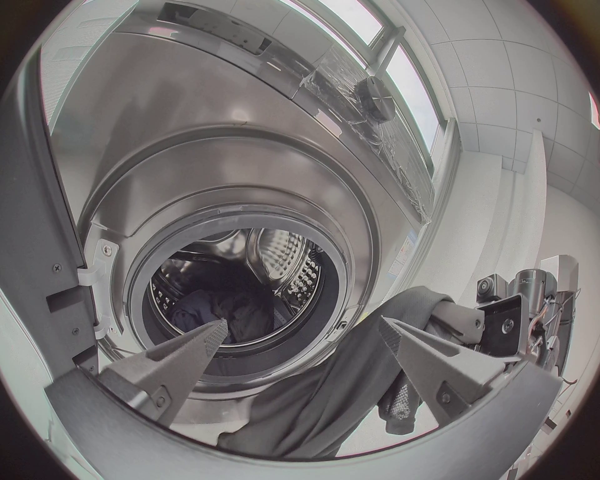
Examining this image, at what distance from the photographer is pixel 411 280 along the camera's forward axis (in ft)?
5.68

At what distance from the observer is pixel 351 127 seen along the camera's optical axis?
0.508 ft

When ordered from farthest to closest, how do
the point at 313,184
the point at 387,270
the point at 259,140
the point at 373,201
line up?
the point at 387,270 > the point at 373,201 > the point at 313,184 > the point at 259,140

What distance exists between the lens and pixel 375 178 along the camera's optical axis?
201 millimetres

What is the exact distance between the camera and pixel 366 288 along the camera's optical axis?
0.991 feet

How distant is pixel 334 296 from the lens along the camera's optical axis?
0.880 feet

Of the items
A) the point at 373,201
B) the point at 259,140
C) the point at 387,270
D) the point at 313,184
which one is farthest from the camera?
the point at 387,270

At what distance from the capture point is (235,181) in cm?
13.8

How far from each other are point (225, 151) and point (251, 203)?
5.3cm

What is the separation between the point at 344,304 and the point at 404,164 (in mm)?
267

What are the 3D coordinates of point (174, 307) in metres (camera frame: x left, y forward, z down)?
(0.286, 0.301, 0.159)

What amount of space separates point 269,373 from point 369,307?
0.847 ft

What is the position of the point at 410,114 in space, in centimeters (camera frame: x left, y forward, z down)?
(-99.0, 105.3, -111.1)

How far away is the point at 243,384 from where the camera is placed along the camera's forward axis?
0.25 metres

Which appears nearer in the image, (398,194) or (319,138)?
(319,138)

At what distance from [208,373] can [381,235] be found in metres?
0.39

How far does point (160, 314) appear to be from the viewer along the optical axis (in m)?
0.20

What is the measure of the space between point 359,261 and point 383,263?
0.240 ft

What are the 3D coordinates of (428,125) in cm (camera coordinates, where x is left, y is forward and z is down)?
(-141.7, 127.4, -124.7)

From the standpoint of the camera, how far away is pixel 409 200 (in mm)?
257

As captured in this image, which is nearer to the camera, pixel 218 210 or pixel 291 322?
pixel 218 210

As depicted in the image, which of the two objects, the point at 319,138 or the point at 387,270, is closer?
the point at 319,138

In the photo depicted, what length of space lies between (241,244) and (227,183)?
12.98 inches
